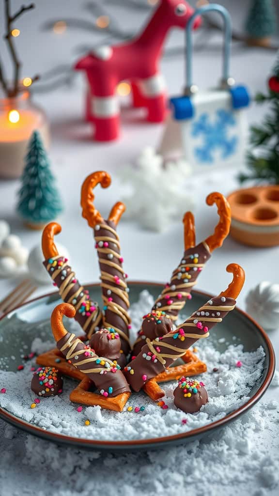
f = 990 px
<question>the chocolate truffle ball at (x=190, y=395) how wide
Round it.</question>
<answer>Approx. 3 cm</answer>
<question>Let's figure out how wide the chocolate-covered pretzel rod at (x=109, y=259) is. Round it.</question>
<answer>Approx. 2 cm</answer>
<question>Can you estimate how long the chocolate-covered pretzel rod at (x=109, y=259) is? Round it.</question>
<answer>Approx. 15 cm</answer>
